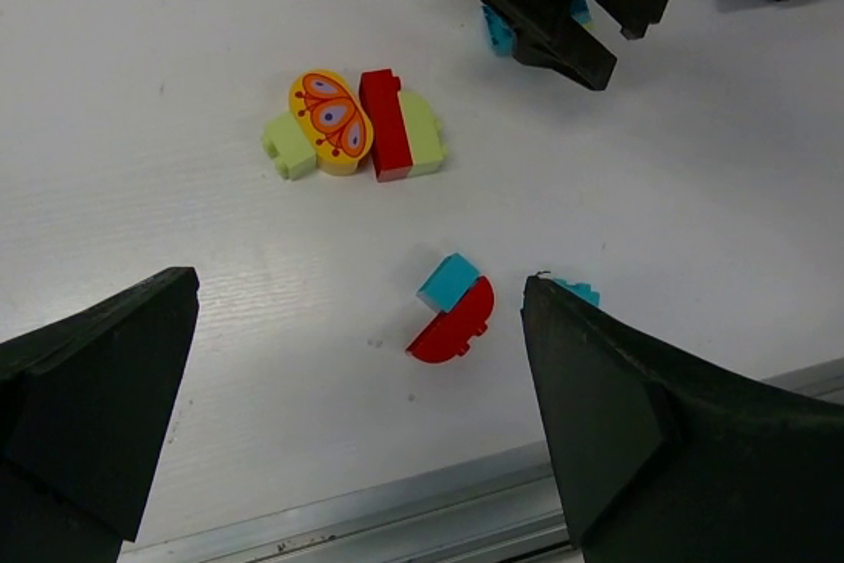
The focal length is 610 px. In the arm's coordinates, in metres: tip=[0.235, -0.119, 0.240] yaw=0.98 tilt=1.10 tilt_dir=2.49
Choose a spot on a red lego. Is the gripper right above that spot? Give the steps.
Red lego: pixel (444, 339)
Going straight down, the gripper lands at: (327, 322)
Offset right in the picture ≈ 0.067 m
Offset up in the picture ≈ -0.010 m
Picture right, in the arm's axes = (cos(yaw), sin(yaw)) = (cos(0.98), sin(0.98)) = (0.557, 0.830)
Picture up, in the arm's axes = (-sin(yaw), cos(yaw)) = (-0.830, 0.557)
Move = offset right * picture right + offset up * picture up = 0.067 * (0.557, 0.830) + (-0.010) * (-0.830, 0.557) = (0.046, 0.050) m
Goal = tip + move = (0.235, -0.119) + (0.046, 0.050) = (0.281, -0.069) m
Length of the move = sqrt(0.046^2 + 0.050^2) = 0.068 m
Lined up (within 0.02 m)? 0.068 >= 0.02, so no
